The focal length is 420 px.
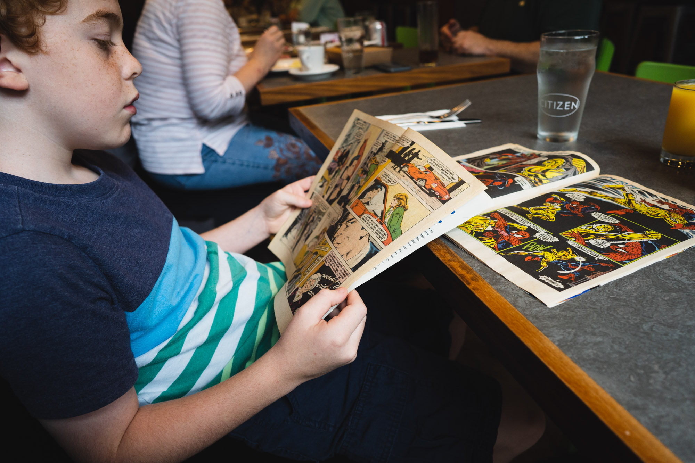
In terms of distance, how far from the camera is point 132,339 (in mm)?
564

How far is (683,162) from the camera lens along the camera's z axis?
2.08 ft

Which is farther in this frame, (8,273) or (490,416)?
(490,416)

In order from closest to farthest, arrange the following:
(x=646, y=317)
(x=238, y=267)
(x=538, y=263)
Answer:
1. (x=646, y=317)
2. (x=538, y=263)
3. (x=238, y=267)

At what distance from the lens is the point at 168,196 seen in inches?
59.0

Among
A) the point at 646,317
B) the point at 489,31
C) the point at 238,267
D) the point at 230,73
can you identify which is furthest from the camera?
the point at 489,31

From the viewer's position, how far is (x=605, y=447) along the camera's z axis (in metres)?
0.30

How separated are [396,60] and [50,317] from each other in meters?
1.67

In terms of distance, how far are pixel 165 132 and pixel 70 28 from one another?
99 centimetres

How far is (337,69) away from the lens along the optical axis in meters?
1.69

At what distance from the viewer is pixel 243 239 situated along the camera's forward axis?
0.88 m

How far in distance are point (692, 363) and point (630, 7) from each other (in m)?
3.51

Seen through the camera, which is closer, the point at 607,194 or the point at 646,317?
the point at 646,317

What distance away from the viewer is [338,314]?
527 mm

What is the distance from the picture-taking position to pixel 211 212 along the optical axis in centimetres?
145

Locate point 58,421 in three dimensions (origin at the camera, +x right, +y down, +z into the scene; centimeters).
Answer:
(-31, 20, 44)

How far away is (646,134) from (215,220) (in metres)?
1.21

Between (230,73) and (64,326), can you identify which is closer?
(64,326)

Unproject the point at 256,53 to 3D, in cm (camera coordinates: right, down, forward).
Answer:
(-34, -66, 156)

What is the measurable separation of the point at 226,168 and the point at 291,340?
3.53 ft

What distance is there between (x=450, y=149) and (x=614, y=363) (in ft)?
1.70

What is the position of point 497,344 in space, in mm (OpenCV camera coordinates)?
(149, 112, 418)

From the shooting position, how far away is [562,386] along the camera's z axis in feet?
1.08
